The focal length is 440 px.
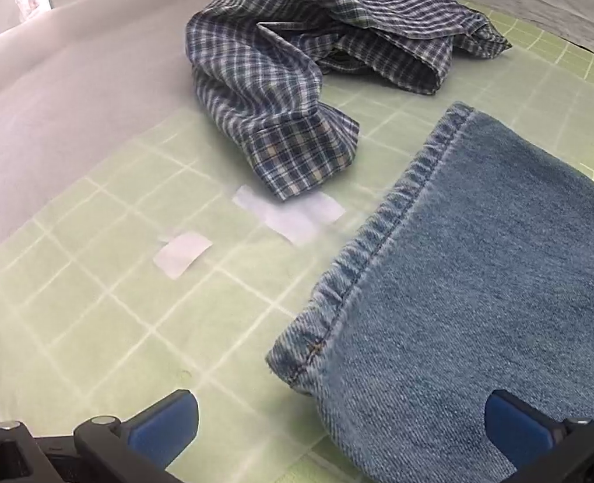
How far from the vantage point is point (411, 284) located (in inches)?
7.63

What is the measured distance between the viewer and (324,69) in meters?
0.34

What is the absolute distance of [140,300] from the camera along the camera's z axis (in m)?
0.20

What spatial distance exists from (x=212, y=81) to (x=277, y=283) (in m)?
0.19

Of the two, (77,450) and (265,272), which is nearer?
(77,450)

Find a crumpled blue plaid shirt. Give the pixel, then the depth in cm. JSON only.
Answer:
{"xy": [319, 42], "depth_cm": 32.6}

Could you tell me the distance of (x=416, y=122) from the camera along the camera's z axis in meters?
0.30

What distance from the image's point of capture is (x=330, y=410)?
146 mm

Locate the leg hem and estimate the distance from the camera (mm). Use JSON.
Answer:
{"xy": [377, 240], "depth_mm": 205}

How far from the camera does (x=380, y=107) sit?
314 millimetres

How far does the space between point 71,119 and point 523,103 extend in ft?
1.27

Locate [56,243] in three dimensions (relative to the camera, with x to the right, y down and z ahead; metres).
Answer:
(-0.145, -0.003, 0.235)

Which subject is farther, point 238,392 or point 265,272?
point 265,272

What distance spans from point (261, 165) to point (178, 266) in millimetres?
71

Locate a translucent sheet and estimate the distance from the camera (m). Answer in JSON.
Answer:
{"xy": [51, 112], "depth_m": 0.347}

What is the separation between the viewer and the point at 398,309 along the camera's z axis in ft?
0.61

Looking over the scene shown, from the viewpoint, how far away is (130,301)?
0.20 meters

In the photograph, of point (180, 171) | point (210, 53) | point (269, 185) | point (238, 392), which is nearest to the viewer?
point (238, 392)

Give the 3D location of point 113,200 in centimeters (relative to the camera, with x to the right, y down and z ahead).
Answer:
(-11.5, -2.8, 25.7)

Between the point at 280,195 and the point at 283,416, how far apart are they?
122 mm
